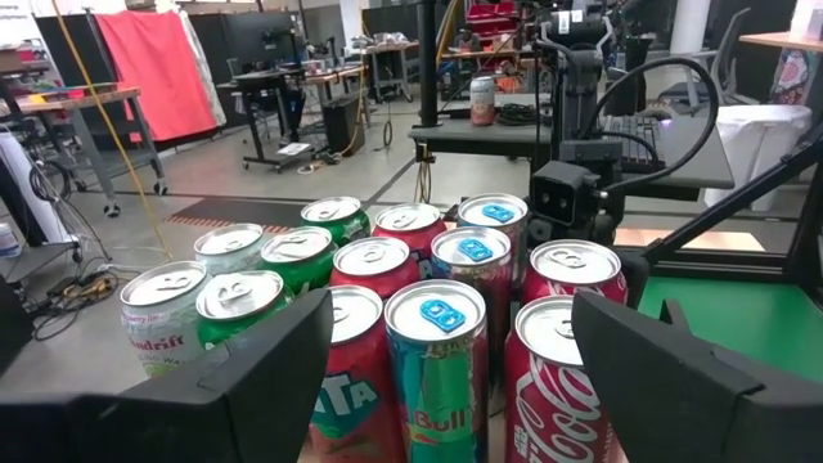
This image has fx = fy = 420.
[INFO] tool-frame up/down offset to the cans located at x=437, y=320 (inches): 2.1 down
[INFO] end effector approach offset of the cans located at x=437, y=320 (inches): 3.2
